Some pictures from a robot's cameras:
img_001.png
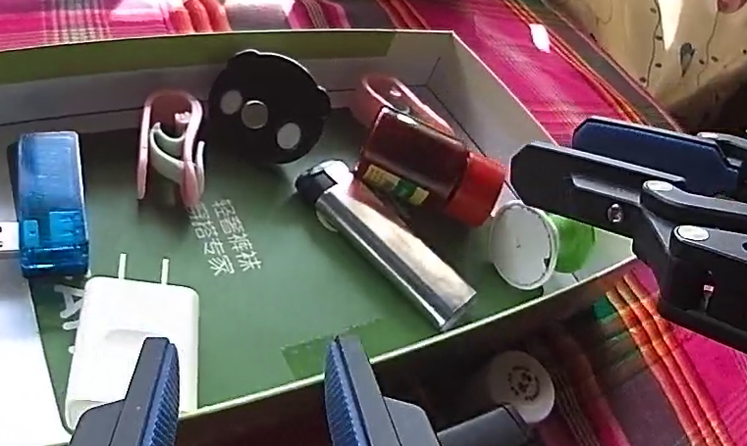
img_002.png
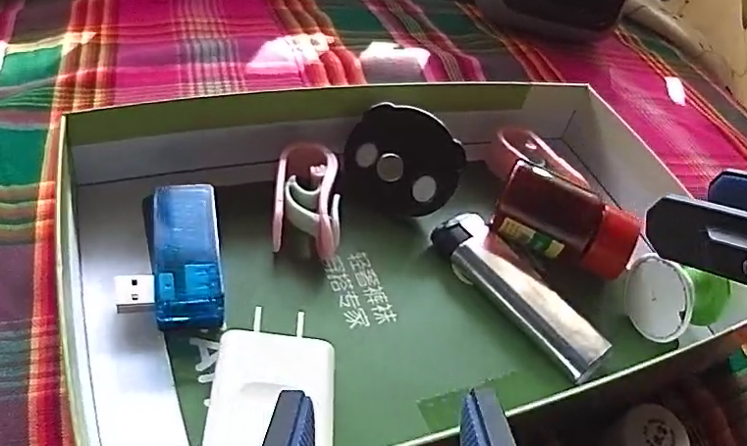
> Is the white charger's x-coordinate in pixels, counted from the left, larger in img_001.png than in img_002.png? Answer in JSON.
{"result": "no"}
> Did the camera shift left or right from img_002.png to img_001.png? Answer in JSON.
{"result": "right"}
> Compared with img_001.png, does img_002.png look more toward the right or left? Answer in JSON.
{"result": "left"}
